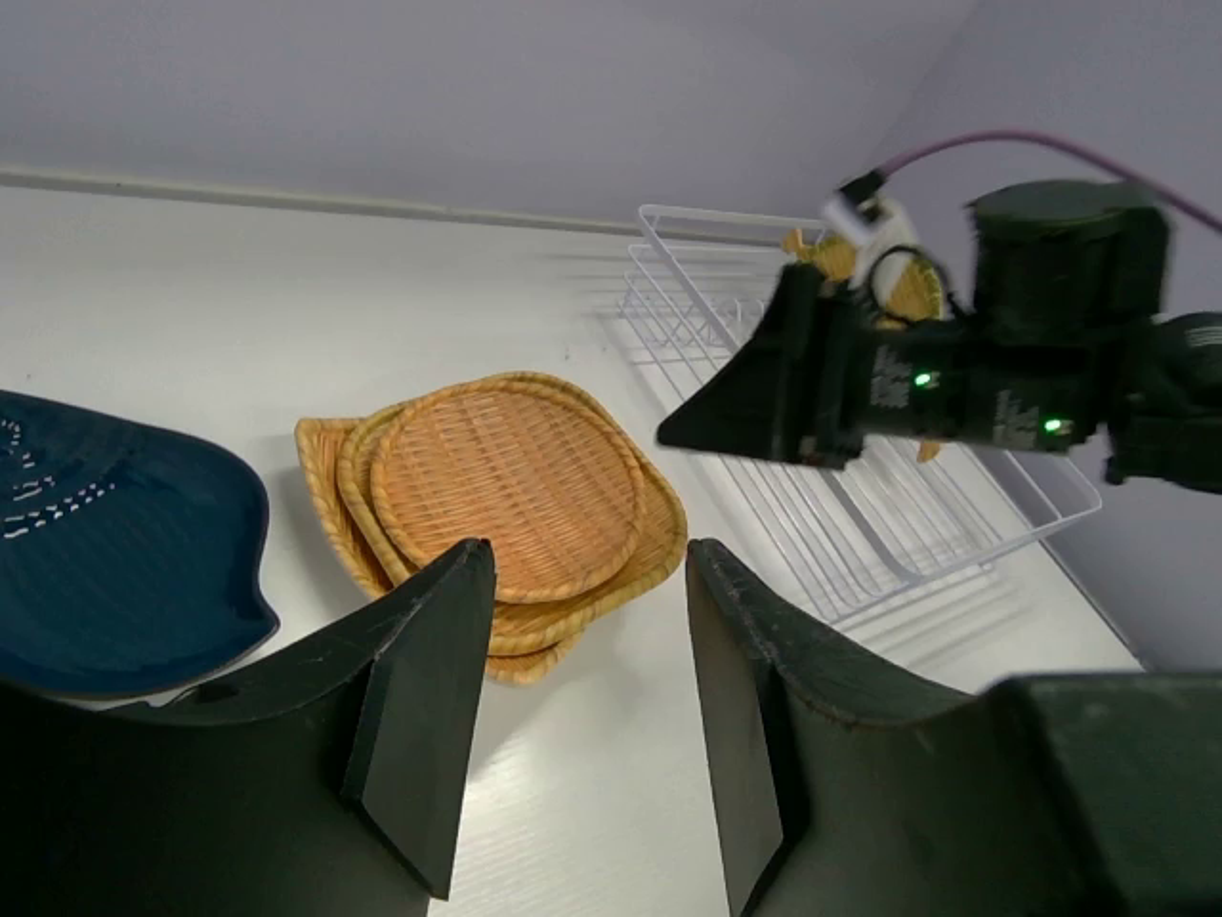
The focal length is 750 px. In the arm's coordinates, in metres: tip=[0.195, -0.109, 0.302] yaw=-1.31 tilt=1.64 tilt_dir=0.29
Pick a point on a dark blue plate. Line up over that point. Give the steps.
Dark blue plate: at (134, 530)
Going straight down, the gripper lands at: (369, 900)
Gap right in the image ≈ -0.162 m
Gap up in the image ≈ 0.159 m
Image right, in the arm's axes = (cos(yaw), sin(yaw)) = (cos(-1.31), sin(-1.31)) = (0.258, -0.966)
Image up, in the arm's axes = (-sin(yaw), cos(yaw)) = (0.966, 0.258)
Move = gap right × image right + gap up × image up = -0.162 × (0.258, -0.966) + 0.159 × (0.966, 0.258) = (0.112, 0.198) m
Target = tip + move = (0.195, -0.109) + (0.112, 0.198) = (0.307, 0.089) m
Distance to move = √(0.112² + 0.198²) = 0.227 m
Already lined up (within 0.02 m)? 0.227 ≥ 0.02, so no
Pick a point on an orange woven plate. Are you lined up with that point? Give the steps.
Orange woven plate: at (499, 459)
Going straight down, the gripper lands at: (369, 900)
Gap right in the image ≈ 0.023 m
Gap up in the image ≈ 0.250 m
Image right, in the arm's axes = (cos(yaw), sin(yaw)) = (cos(-1.31), sin(-1.31)) = (0.258, -0.966)
Image up, in the arm's axes = (-sin(yaw), cos(yaw)) = (0.966, 0.258)
Move = gap right × image right + gap up × image up = 0.023 × (0.258, -0.966) + 0.250 × (0.966, 0.258) = (0.247, 0.042) m
Target = tip + move = (0.195, -0.109) + (0.247, 0.042) = (0.442, -0.067) m
Distance to move = √(0.247² + 0.042²) = 0.251 m
Lined up (within 0.02 m)? 0.251 ≥ 0.02, so no
